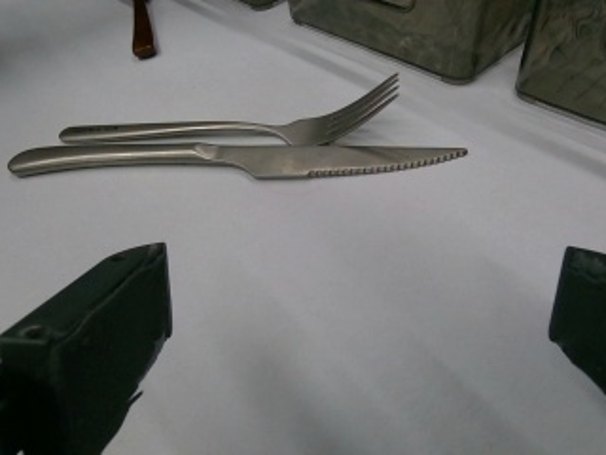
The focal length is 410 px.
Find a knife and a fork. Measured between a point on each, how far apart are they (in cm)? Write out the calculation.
Knife: pixel (269, 162), depth ≈ 19.3 cm
Fork: pixel (311, 131), depth ≈ 20.3 cm
Difference in the image plane ≈ 2.6 cm
Depth difference = 20.3 - 19.3 = 1.0 cm
Distance = sqrt(difference in the image plane^2 + depth difference^2) = sqrt(2.6^2 + 1.0^2) = 2.8 cm
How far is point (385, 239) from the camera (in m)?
0.160
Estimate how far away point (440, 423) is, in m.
0.116
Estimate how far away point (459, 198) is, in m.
0.168
